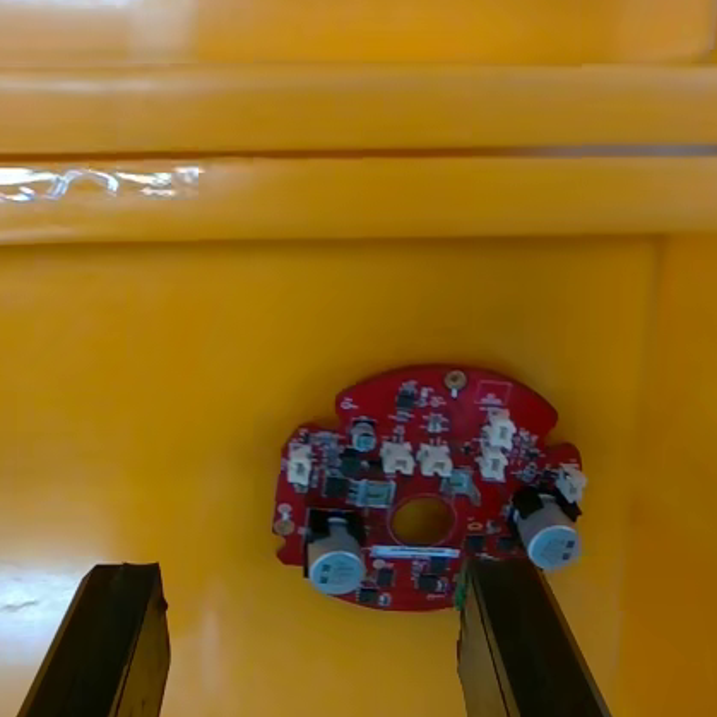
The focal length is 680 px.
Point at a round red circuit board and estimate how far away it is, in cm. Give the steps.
Pixel: (428, 485)
Endpoints: (278, 486), (584, 486)
Size in the image = 584 − 278 = 306 px
True size ≈ 9.0 cm
Distance = focal length × true size ÷ size in the image = 680 × 9.0 ÷ 306 = 20.0 cm
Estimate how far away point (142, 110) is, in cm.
12.0
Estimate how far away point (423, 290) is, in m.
0.197
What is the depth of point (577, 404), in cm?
21.0
